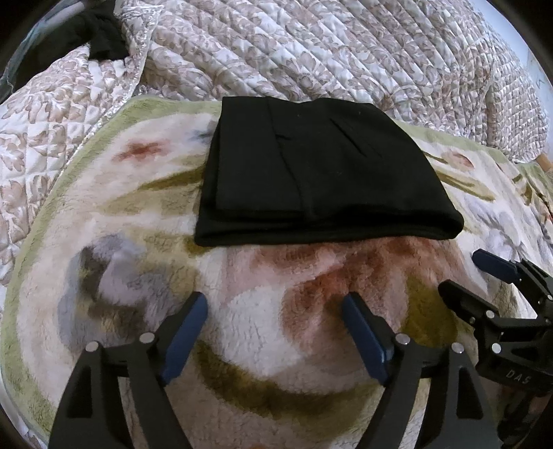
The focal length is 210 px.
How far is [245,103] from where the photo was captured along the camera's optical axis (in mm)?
194

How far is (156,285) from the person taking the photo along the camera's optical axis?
0.109 metres

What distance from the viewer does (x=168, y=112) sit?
0.250 m

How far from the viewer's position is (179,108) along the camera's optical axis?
261 millimetres

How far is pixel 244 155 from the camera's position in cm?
14.6

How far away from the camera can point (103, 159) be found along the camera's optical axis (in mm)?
166

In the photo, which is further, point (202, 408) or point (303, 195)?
point (303, 195)

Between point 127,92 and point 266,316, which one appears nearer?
point 266,316

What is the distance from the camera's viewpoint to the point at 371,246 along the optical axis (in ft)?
0.433

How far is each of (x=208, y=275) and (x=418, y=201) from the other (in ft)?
0.485

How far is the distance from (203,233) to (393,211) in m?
0.120

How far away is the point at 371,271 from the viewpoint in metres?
0.122

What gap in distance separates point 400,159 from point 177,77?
0.371m

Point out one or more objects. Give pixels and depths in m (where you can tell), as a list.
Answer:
- quilted bedspread (346,52)
- black pants (318,173): 0.140 m
- floral fleece blanket (256,311): 0.111 m

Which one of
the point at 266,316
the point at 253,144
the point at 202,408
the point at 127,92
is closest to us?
the point at 202,408

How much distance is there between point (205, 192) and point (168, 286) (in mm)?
69

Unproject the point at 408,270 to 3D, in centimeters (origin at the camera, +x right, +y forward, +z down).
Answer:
(8.7, 11.7, 2.1)

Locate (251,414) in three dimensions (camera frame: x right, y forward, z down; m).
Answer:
(-0.010, 0.073, 0.083)
